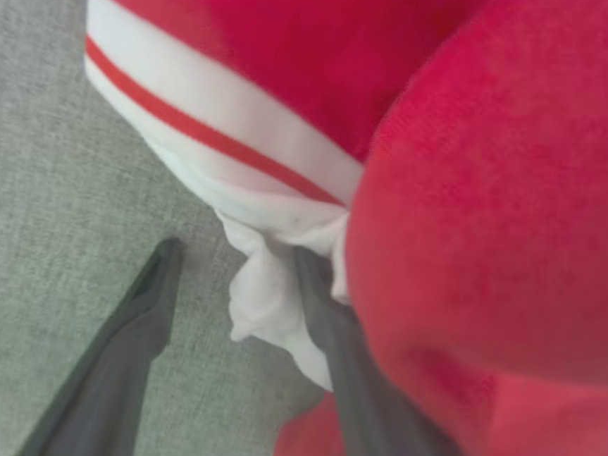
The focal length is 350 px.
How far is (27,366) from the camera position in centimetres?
9.5

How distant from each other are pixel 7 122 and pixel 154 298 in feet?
0.195

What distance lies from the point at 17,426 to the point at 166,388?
0.053 metres

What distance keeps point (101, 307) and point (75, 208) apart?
0.030 metres

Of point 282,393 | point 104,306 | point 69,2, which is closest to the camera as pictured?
point 69,2

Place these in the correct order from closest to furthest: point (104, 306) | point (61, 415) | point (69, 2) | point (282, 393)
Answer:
point (61, 415) → point (69, 2) → point (104, 306) → point (282, 393)

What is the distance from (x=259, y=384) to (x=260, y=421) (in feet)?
0.051

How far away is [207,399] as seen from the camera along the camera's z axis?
0.109 metres

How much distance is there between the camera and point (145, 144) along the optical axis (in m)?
0.084

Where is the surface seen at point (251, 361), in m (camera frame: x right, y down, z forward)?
(-0.017, 0.043, 0.108)

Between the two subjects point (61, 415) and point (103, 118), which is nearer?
point (61, 415)

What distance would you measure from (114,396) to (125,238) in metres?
0.044

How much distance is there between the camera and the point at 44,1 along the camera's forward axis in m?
0.071

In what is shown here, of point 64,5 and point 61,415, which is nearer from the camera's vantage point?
point 61,415

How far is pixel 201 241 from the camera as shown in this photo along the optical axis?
3.69 inches

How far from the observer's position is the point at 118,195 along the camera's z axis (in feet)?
0.282

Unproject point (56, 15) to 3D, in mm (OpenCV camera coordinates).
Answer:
(-59, -51, 72)

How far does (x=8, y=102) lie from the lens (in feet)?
0.245

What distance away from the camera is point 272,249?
92mm

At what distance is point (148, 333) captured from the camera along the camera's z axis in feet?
0.234

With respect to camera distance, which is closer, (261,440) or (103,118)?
(103,118)

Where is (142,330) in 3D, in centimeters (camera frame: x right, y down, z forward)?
(-3.4, 2.2, 7.0)

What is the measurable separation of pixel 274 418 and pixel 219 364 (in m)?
0.029
